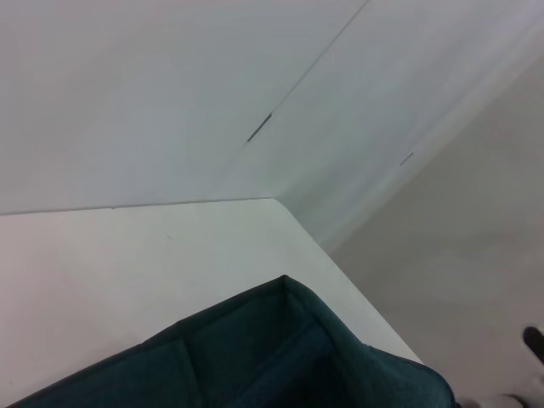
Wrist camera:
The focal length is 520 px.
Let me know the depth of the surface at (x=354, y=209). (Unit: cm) 136.4 centimeters
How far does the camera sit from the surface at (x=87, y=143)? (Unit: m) 0.408 meters
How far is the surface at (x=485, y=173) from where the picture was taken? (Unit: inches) 59.7 inches
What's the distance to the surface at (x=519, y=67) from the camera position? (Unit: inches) 52.1 inches
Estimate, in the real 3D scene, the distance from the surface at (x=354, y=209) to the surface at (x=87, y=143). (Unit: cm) 102.6 centimeters
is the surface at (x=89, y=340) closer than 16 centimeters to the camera No
